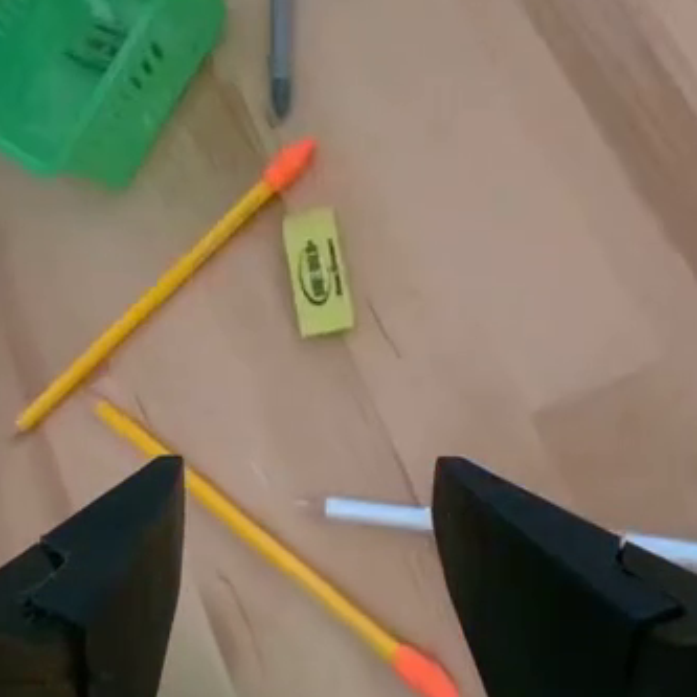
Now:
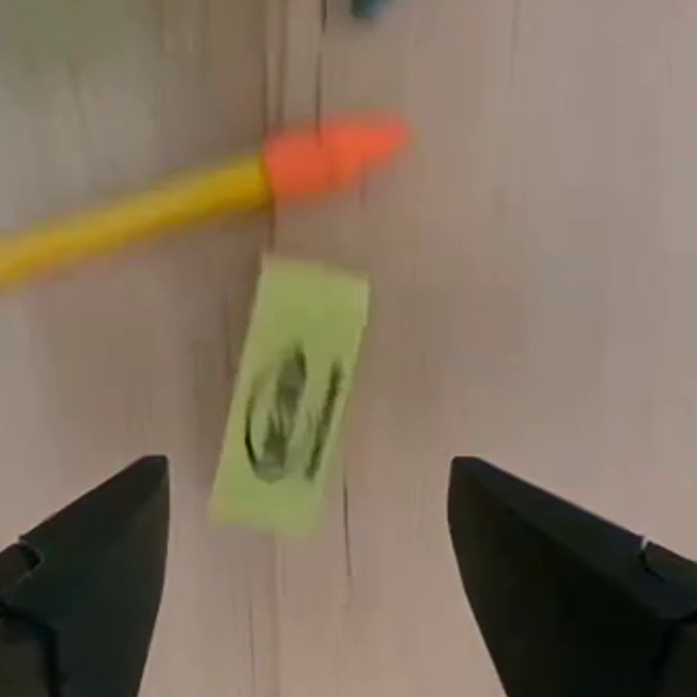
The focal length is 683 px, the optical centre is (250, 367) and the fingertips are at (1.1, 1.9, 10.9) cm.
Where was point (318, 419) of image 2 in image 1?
[331, 265]
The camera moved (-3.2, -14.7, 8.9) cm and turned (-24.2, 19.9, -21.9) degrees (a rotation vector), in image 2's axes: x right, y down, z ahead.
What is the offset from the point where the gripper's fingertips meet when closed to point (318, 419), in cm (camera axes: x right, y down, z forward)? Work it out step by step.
In image 1: (331, 265)
Lens distortion: small
Corrected for the turn = (331, 265) rotated by (24.2, -19.9, 21.9) degrees = (188, -71)
Parallax in y = -71 - 419 = -490 px
Pixels from centre = -71 - 367 = -438 px
Depth = (focal length * move down - pixels from centre * move ahead) / parallax = (683 * (-14.7) - (-438) * 8.9) / (-490) = (-10040.1 - (-3898.2)) / (-490) = -6141.9 / (-490) = 12.5 cm
Right of the camera = (x - centre x) * depth / focal length = (318 - 250) * 12.5 / 683 = 1.2 cm
Down from the camera = (y - centre y) * depth / focal length = (419 - 367) * 12.5 / 683 = 1.0 cm
From the fingertips = (right, down, depth) - fingertips = (1.2, 1.0, 12.5) - (1.1, 1.9, 10.9) = (0.1, -0.9, 1.6) cm
Between the fingers? no
